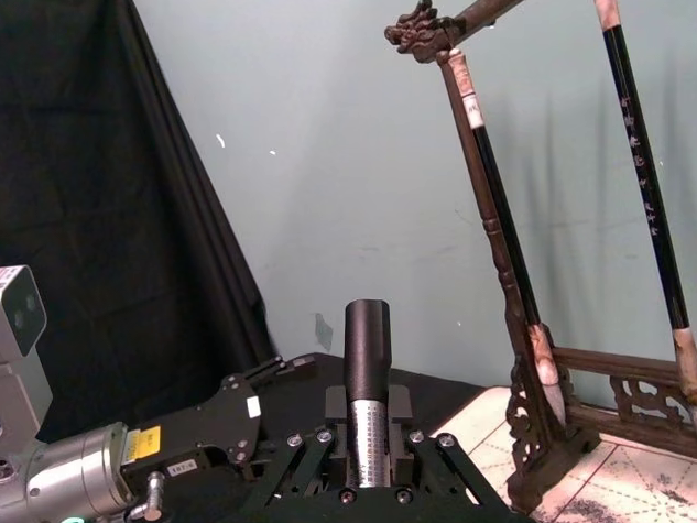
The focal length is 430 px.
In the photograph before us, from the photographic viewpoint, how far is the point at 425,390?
0.523m

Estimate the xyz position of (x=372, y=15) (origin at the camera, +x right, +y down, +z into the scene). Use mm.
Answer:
(26, -262, 459)

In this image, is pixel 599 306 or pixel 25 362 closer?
pixel 25 362

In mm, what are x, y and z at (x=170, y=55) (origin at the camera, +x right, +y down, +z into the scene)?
(-351, -406, 847)

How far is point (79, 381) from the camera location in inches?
29.96

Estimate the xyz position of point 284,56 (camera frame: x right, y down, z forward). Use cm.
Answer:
(-8.7, -28.0, 58.8)

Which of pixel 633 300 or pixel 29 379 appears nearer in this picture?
pixel 29 379

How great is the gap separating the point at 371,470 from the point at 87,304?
793 mm

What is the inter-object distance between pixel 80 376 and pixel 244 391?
60.0cm

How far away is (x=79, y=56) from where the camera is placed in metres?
0.790

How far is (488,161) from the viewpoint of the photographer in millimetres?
279

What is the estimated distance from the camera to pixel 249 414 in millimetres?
307

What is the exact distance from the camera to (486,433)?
1.328 ft

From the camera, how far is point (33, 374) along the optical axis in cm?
25.6

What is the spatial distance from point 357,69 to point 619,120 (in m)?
0.288

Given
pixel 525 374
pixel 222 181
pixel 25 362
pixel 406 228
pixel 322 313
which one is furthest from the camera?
pixel 222 181

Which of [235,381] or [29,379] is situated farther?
[235,381]

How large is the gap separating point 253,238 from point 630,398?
68.7cm

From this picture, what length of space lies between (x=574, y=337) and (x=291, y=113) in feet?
1.516

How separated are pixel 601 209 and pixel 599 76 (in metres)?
0.102

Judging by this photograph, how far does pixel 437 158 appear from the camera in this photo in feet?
1.501

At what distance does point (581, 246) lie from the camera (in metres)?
0.373

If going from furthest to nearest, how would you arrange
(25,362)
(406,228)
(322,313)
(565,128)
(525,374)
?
(322,313) > (406,228) > (565,128) > (525,374) > (25,362)
